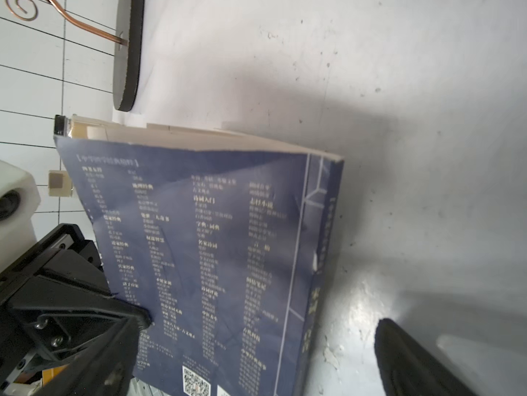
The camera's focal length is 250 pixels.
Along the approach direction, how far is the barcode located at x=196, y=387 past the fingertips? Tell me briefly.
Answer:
The barcode located at x=196, y=387: 31mm.
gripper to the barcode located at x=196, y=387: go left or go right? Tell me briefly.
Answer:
Easy: left.
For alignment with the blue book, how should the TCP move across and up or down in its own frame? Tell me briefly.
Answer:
Approximately 21mm to the left and 33mm up.
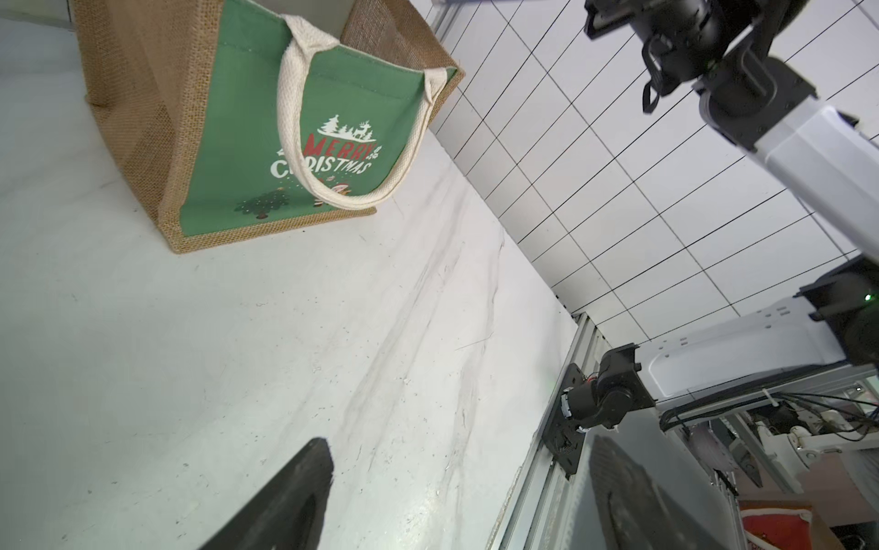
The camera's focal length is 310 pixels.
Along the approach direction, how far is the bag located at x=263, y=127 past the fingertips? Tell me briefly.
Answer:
The bag: 196mm.
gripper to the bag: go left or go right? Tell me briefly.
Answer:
Easy: left.
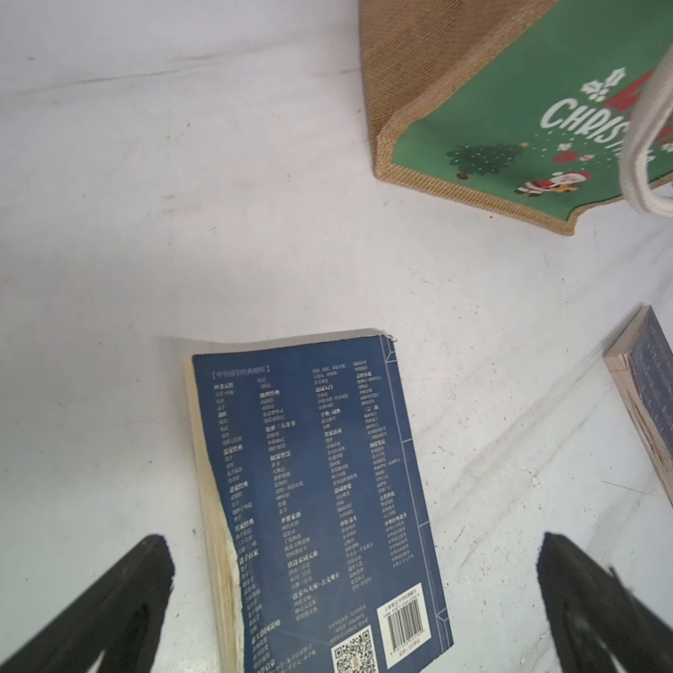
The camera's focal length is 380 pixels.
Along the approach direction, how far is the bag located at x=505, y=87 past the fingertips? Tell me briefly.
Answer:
The bag: 189mm.
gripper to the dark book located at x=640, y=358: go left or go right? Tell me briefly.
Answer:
Easy: right.
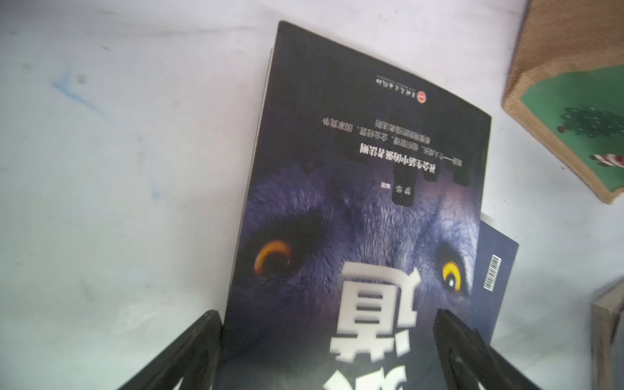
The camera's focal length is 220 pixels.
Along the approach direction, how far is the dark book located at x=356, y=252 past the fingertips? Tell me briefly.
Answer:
The dark book located at x=356, y=252: 19mm.
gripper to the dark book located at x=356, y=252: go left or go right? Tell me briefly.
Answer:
Easy: right.
